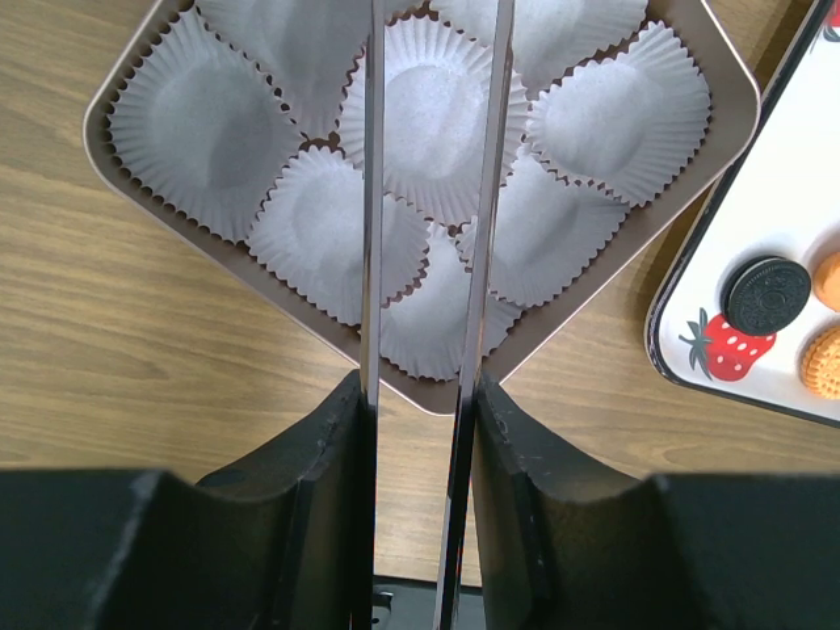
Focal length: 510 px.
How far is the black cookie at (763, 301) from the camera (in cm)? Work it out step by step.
Physical size ≈ 4.5 cm
Endpoints: (747, 334), (785, 258)
Apparent size = √((785 − 747)² + (334 − 258)²) = 85 px
Depth = focal length × physical size / apparent size = 510 × 4.5 / 85 = 27.0 cm
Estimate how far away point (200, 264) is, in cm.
24.5
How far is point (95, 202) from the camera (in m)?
0.227
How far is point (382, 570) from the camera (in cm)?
35.1
